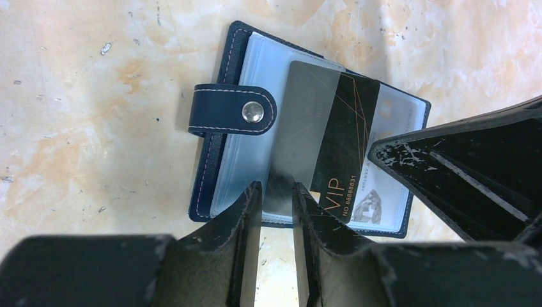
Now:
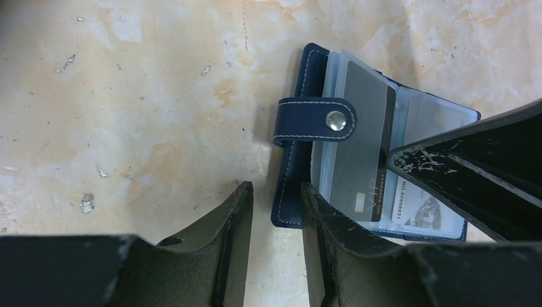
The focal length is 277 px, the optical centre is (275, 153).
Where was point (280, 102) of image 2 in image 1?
[195, 88]
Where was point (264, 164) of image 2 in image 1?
[186, 158]
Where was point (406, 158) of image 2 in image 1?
moved
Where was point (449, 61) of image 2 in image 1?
[399, 42]
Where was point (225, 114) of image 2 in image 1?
[133, 101]
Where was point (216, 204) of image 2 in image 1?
[127, 205]
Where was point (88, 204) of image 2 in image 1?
out of view
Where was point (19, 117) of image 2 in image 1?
out of view
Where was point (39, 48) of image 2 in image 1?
out of view
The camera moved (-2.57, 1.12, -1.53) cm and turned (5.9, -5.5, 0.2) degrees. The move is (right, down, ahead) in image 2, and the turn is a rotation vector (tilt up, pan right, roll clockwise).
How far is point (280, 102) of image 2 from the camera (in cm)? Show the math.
Same point in image 1: (195, 88)
Lens distortion: small
With the camera's turn undone = (195, 88) rotated by (-5.9, 5.5, -0.2) degrees = (224, 119)
Parallax in x = 224 − 280 = -56 px
Pixels from centre = 224 − 275 = -51 px
Depth = (focal length × move right − pixels from centre × move ahead) / parallax = (277 × (-2.57) − (-51) × (-1.53)) / (-56) = (-711.89 − 78.03) / (-56) = -789.92 / (-56) = 14.1 cm
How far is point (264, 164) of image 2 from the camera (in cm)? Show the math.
Same point in image 1: (186, 158)
Lens distortion: small
With the camera's turn undone = (186, 158) rotated by (-5.9, 5.5, -0.2) degrees = (214, 186)
Parallax in x = 214 − 264 = -50 px
Pixels from centre = 214 − 275 = -61 px
Depth = (focal length × move right − pixels from centre × move ahead) / parallax = (277 × (-2.57) − (-61) × (-1.53)) / (-50) = (-711.89 − 93.33) / (-50) = -805.22 / (-50) = 16.1 cm
